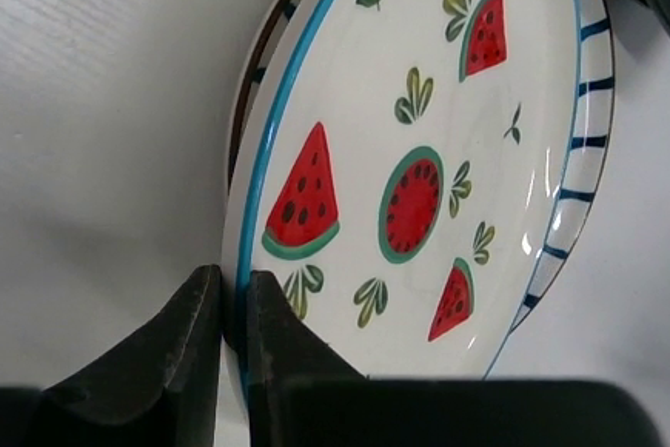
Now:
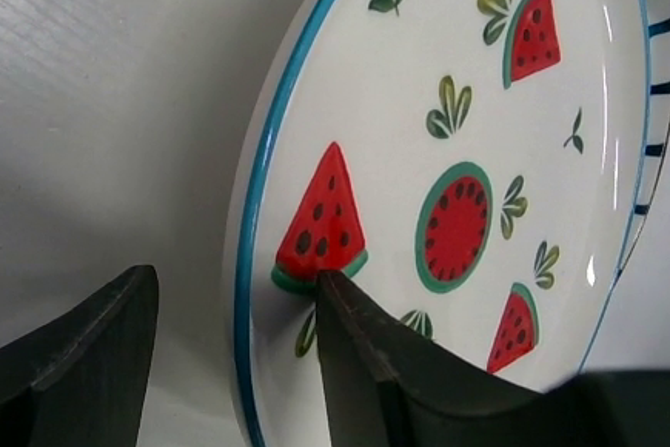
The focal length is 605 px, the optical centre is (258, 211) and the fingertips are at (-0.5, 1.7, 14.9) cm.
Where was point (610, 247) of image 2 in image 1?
[539, 228]
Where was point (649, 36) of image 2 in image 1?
[581, 38]
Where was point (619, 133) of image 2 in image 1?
[551, 126]
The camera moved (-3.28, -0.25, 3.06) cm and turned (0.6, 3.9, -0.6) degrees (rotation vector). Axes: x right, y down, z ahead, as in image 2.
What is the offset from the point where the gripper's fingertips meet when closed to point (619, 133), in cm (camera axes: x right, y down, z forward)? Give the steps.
Same point in image 1: (551, 126)
Lens distortion: small
With the camera's turn undone = (551, 126) rotated by (-0.6, -3.9, 0.6) degrees = (502, 138)
Disparity in x = 502 − 619 = -117 px
Pixels from centre = 502 − 258 = 244 px
Depth = (focal length × move right − pixels from centre × move ahead) / disparity = (605 × (-3.28) − 244 × 3.06) / (-117) = (-1984.4 − 746.64) / (-117) = -2731.04 / (-117) = 23.3 cm
Right of the camera ≈ 14.1 cm
Down from the camera ≈ -3.0 cm
Offset = (right, down, depth) − fingertips = (14.1, -3.0, 23.3) − (-0.5, 1.7, 14.9) = (14.6, -4.7, 8.4) cm
Is that point where the fingertips would close? no
